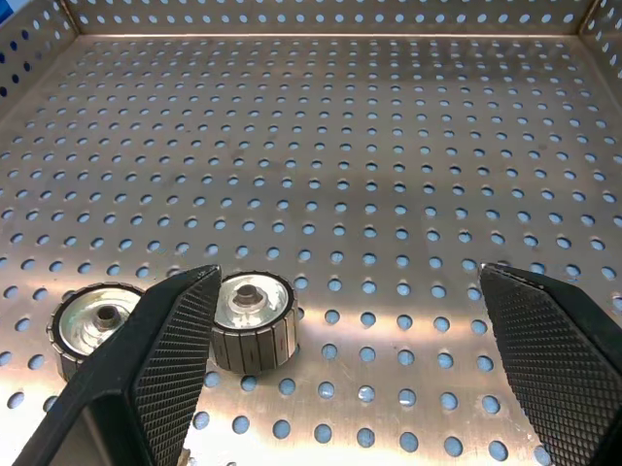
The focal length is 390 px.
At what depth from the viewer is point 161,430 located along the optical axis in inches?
2.56

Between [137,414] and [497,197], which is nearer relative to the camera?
[137,414]

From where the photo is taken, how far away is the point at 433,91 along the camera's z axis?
0.903 ft

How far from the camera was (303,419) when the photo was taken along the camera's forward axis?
0.15 meters

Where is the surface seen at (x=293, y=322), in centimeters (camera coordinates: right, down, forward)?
(-0.4, 3.6, 15.1)

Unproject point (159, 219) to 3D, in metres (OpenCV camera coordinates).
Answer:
(-0.081, -0.006, 0.213)

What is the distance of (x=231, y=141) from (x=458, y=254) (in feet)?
0.50

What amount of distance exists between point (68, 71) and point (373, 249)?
28.8cm

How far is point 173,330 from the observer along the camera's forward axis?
0.07 metres

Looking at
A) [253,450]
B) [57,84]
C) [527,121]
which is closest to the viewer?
[253,450]

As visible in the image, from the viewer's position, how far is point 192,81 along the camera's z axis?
11.56 inches

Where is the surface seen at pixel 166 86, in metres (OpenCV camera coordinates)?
(-0.105, -0.109, 0.290)

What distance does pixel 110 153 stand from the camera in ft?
0.81

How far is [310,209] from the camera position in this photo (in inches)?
8.47

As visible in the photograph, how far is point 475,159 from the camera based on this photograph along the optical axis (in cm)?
23.2

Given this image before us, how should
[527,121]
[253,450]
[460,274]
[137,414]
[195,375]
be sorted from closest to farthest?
[137,414], [195,375], [253,450], [460,274], [527,121]

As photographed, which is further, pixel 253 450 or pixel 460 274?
pixel 460 274

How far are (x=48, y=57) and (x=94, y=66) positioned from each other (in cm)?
3.7

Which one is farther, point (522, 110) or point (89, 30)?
point (89, 30)

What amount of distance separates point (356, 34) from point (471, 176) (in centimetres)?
17.8

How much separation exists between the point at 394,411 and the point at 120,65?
320 millimetres

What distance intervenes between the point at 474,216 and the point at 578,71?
172 millimetres

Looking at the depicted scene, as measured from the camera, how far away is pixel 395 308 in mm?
176
